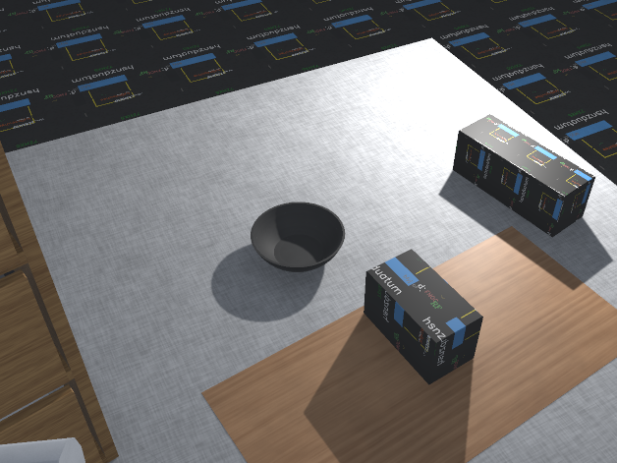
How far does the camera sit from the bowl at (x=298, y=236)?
~40.3 in
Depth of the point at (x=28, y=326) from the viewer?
~23.4 in
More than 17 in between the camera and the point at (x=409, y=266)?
yes
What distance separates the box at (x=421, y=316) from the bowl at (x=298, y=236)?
~10.4 in
